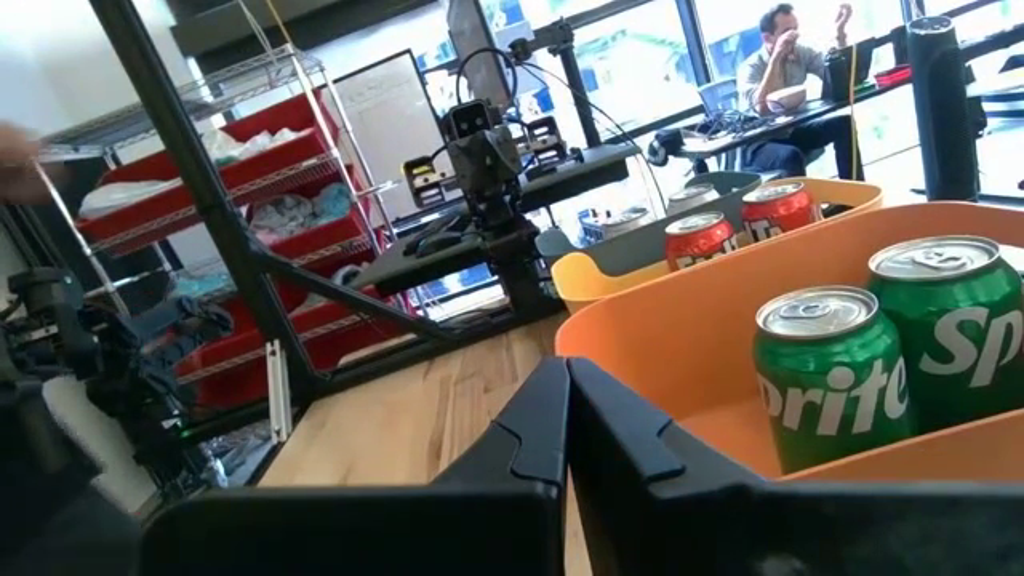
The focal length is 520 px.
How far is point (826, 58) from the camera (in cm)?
238.5
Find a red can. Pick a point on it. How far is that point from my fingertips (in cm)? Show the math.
Where the fingertips would meet: at (573, 377), depth ≈ 10.9 cm
Red can: at (698, 234), depth ≈ 46.4 cm
Ahead = object depth - fingertip depth = 46.4 - 10.9 = 35.5 cm
Right of the fingertips ≈ 14.6 cm
Down from the fingertips ≈ -6.7 cm
Distance = sqrt(ahead^2 + right^2 + down^2) = sqrt(35.5^2 + 14.6^2 + (-6.7)^2) = 39.0 cm
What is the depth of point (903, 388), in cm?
24.1
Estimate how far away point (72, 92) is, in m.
2.65
